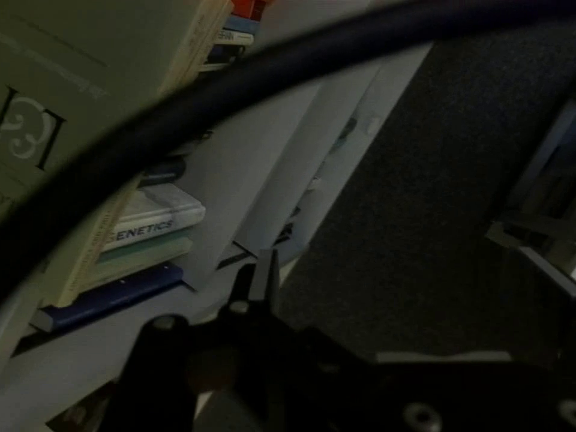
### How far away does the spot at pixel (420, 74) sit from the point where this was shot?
~1.43 m

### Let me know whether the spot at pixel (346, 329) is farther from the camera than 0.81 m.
Yes

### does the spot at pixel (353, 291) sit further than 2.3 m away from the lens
No

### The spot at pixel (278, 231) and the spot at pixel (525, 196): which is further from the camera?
The spot at pixel (525, 196)

